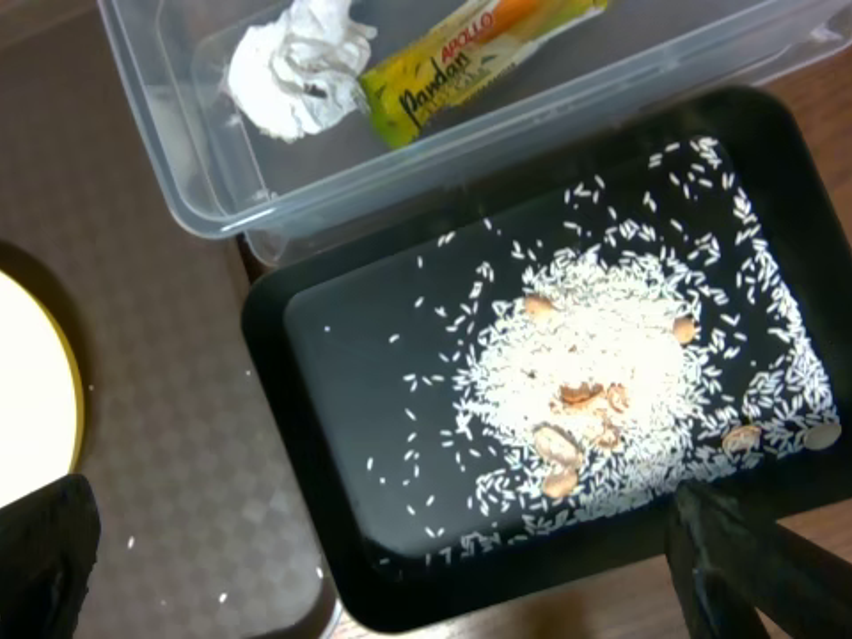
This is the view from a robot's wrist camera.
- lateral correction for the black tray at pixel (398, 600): right: 0.012 m
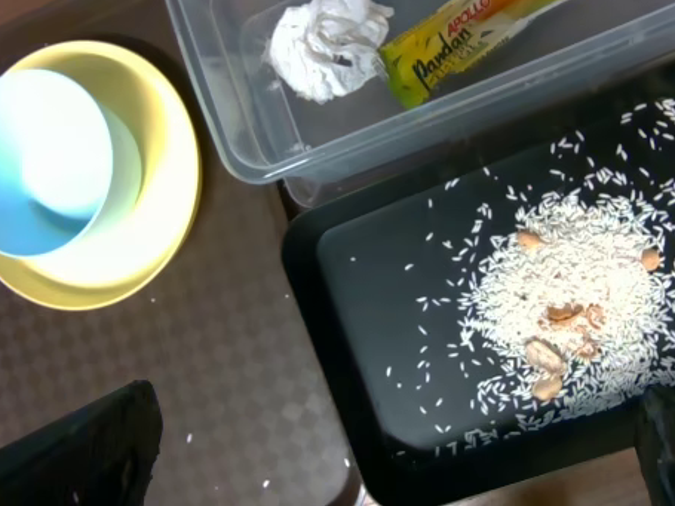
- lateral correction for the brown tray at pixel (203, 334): left: 0.132 m
